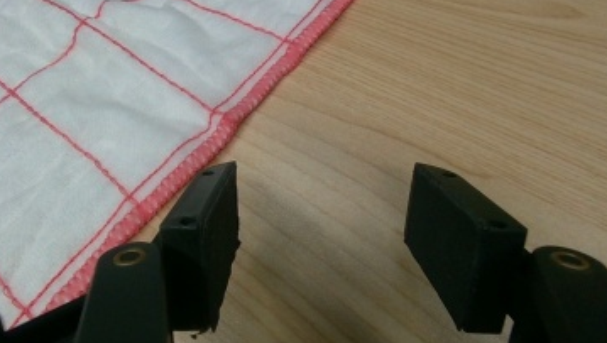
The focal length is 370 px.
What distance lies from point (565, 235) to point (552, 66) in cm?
7.1

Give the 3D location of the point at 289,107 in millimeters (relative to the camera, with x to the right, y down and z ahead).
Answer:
(-5, -25, 145)

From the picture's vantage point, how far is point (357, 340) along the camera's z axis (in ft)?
0.337

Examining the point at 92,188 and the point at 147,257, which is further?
the point at 92,188

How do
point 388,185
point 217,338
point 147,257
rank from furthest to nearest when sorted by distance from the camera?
point 388,185 > point 217,338 > point 147,257

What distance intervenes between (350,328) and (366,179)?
0.159 feet

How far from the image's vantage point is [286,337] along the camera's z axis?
4.10 inches

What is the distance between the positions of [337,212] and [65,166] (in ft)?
0.347

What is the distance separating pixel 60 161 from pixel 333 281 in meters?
0.114

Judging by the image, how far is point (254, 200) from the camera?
0.413 ft

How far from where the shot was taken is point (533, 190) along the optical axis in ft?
0.401

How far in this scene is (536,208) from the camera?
4.69 inches

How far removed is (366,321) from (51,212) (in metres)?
0.115

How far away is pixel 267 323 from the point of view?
106 mm

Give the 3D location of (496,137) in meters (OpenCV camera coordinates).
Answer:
(0.068, -0.012, 0.133)

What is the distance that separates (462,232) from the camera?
0.235 ft

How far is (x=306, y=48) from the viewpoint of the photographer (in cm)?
15.9

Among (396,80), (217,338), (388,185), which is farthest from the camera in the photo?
(396,80)

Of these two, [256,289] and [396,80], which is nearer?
[256,289]

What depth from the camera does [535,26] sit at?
15.9cm

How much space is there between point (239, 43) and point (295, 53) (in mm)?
27

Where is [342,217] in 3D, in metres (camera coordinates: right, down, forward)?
(0.013, 0.015, 0.121)
